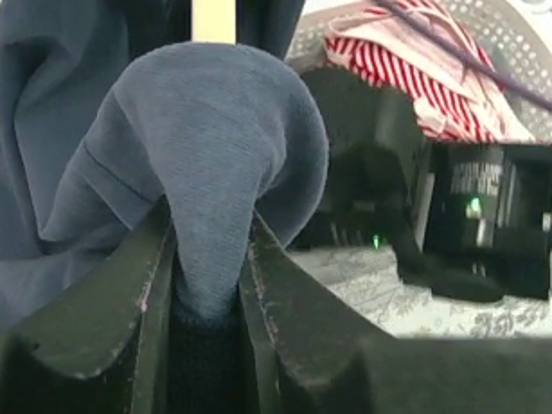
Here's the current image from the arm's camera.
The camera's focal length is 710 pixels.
depth offset the surface at [209, 369] relative to the surface at [148, 314] (inches): 1
depth at the surface at [471, 13] (inches): 31
the surface at [83, 20] depth estimate (inches): 7
